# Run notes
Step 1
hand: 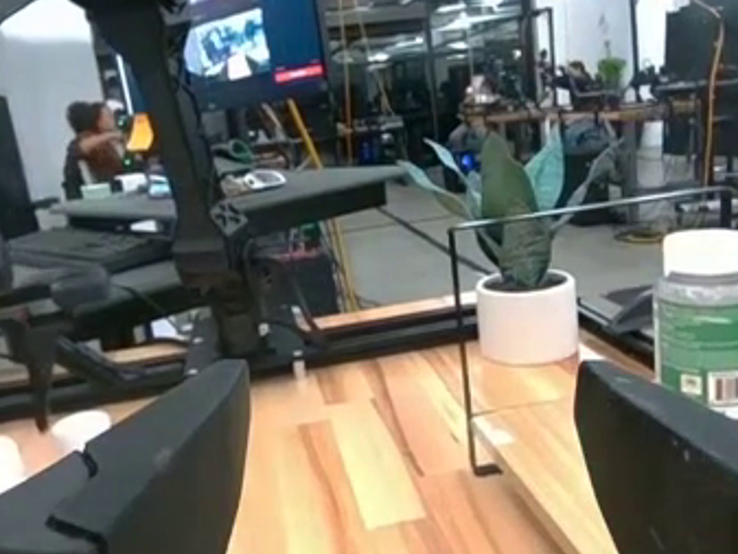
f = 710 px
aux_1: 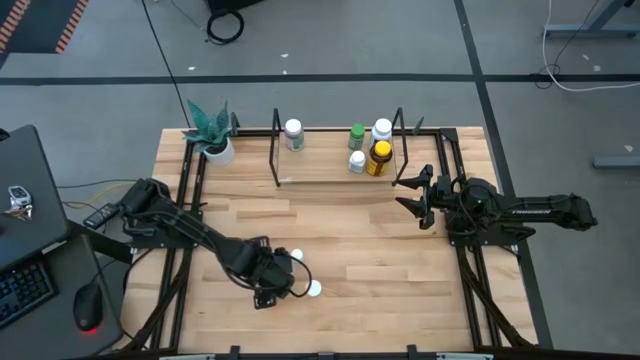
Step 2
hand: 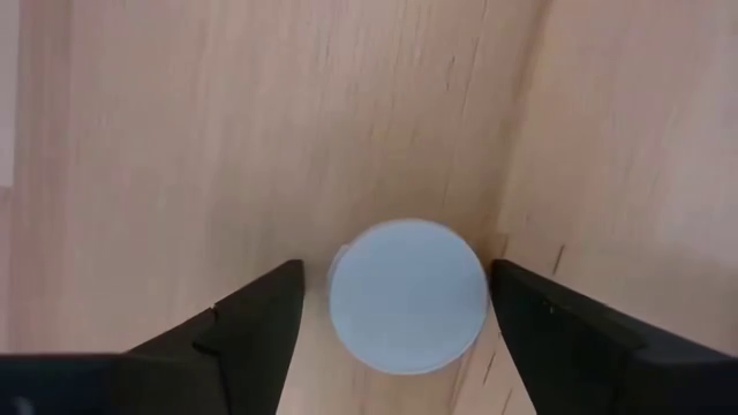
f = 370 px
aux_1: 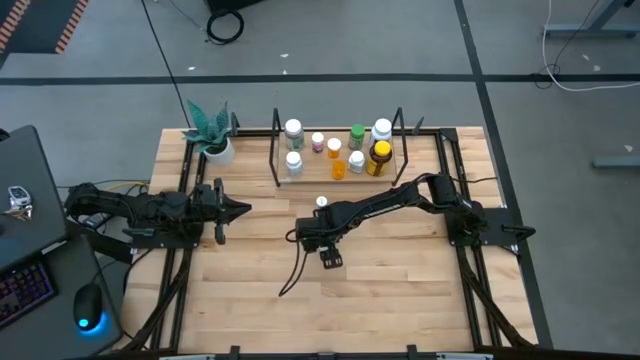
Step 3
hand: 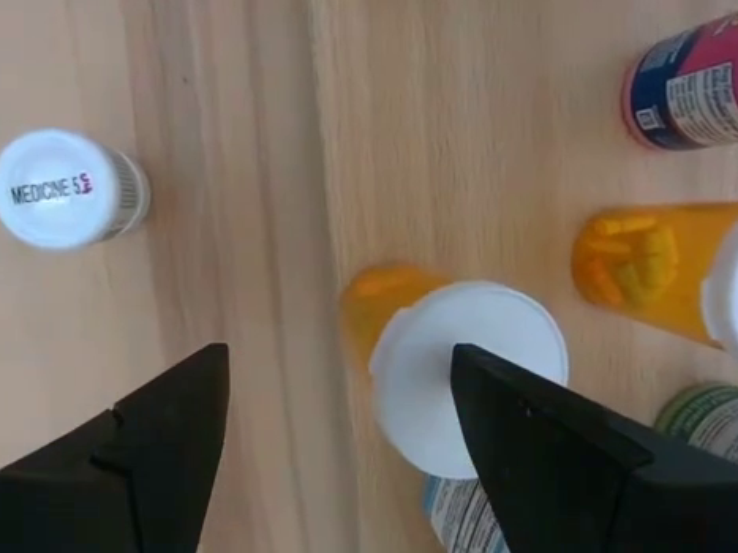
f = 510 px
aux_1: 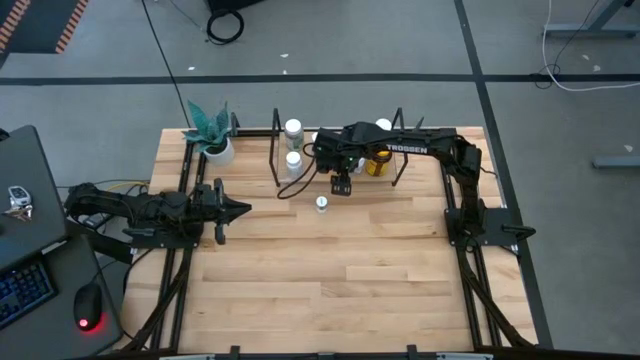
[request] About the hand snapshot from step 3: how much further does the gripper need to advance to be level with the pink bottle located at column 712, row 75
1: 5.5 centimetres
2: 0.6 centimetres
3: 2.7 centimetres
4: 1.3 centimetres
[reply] 1
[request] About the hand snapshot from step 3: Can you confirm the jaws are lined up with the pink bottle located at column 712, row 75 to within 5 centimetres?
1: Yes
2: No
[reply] 2
